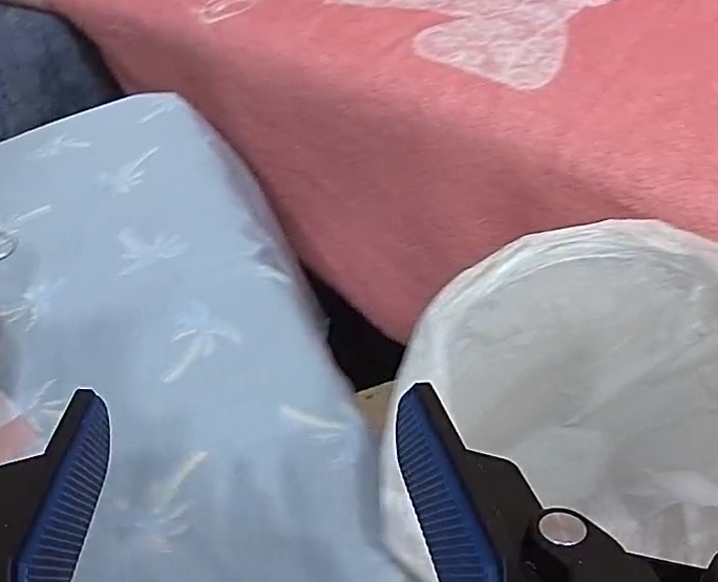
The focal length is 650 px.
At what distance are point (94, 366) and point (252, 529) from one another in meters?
0.131

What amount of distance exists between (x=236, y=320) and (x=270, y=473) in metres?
0.095

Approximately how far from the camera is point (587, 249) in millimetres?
338

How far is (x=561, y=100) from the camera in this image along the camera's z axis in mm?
386

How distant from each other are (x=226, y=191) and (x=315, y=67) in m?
0.117

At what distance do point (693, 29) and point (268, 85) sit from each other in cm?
35.1

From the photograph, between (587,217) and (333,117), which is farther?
(333,117)

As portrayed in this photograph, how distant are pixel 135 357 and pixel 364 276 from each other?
0.817ft

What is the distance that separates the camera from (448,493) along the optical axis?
0.318 feet

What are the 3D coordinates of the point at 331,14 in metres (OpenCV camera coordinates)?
(-0.017, -0.217, 0.481)

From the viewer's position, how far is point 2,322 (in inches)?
13.79

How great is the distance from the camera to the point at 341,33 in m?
0.458

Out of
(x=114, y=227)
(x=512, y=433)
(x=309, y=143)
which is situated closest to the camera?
(x=114, y=227)

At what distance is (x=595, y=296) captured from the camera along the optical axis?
35.9 cm

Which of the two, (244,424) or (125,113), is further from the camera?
(125,113)

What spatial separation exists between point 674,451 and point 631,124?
0.221 meters

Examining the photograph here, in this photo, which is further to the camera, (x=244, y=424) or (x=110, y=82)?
(x=110, y=82)

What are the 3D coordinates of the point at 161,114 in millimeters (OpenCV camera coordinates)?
(-159, -144, 499)

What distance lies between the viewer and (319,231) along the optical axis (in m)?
0.557

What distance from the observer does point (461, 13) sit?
0.469 meters

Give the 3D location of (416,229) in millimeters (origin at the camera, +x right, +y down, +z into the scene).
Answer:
(42, -44, 469)

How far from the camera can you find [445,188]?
0.431 metres

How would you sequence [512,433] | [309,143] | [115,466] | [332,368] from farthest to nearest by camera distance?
[309,143], [512,433], [332,368], [115,466]
